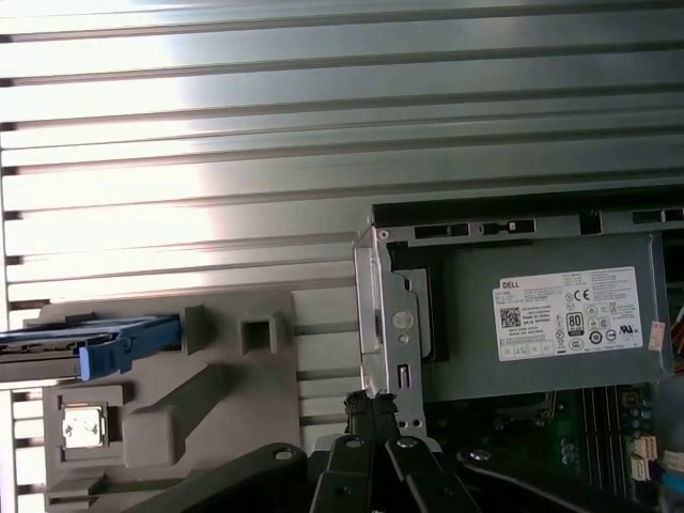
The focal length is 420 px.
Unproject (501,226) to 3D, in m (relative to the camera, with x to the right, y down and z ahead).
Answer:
(0.079, -0.018, 0.208)

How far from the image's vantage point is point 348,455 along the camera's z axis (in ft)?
0.348

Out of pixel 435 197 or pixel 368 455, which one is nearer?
pixel 368 455

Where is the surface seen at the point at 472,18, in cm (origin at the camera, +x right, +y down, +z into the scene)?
(12.0, -22.2, 38.2)

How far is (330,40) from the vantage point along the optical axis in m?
0.378

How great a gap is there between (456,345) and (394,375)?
0.038 metres

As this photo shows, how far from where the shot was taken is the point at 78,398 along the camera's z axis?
347 millimetres

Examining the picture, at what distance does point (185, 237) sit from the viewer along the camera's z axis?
1.215 feet

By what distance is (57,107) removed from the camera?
0.371 m

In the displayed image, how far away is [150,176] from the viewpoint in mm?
371

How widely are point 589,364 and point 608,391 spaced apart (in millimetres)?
174

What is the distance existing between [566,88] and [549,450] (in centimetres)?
32.0

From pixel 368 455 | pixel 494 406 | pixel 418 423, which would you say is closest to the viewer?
pixel 368 455

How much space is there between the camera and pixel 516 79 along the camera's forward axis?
1.250ft

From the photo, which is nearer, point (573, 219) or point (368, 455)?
point (368, 455)

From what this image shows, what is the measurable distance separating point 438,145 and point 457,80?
0.063m

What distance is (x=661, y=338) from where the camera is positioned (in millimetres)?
218

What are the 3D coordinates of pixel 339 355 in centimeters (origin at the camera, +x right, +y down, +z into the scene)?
(-0.2, 8.2, 36.9)

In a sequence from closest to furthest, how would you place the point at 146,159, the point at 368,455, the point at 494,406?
the point at 368,455
the point at 494,406
the point at 146,159

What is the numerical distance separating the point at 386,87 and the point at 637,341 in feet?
0.916

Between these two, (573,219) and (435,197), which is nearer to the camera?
(573,219)

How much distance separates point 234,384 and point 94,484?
13.5 centimetres

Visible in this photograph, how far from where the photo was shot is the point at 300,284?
0.371m
